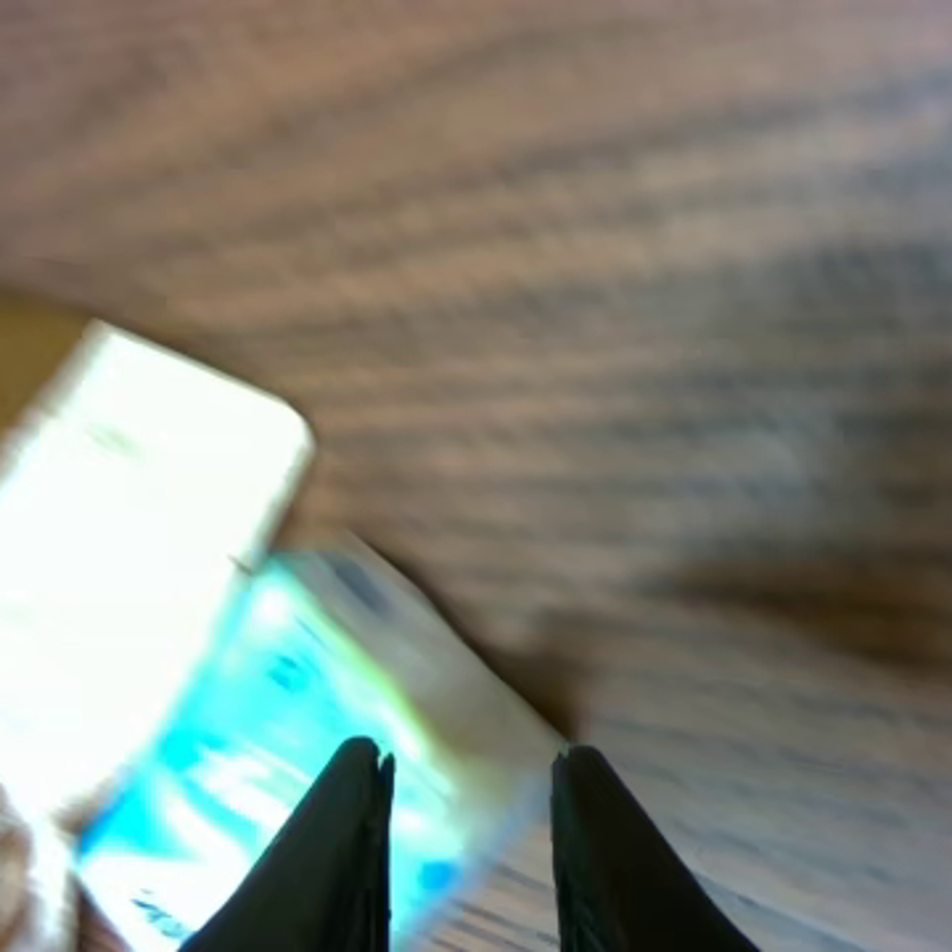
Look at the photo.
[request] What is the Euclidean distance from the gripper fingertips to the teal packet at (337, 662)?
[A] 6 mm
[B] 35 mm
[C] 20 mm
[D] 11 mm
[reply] B
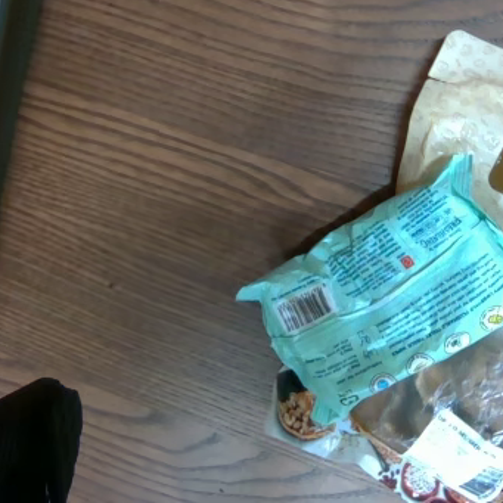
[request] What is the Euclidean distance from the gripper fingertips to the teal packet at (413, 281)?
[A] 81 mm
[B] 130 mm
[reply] B
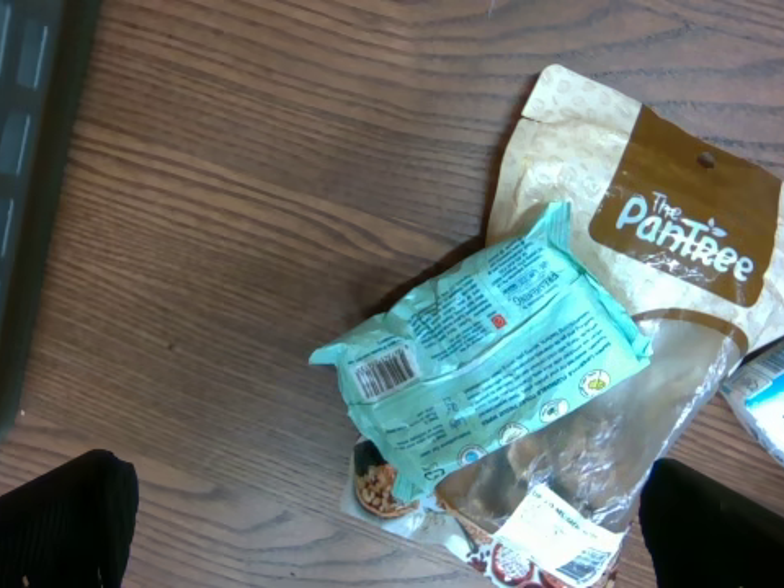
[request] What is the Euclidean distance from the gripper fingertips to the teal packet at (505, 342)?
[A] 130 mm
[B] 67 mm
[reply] A
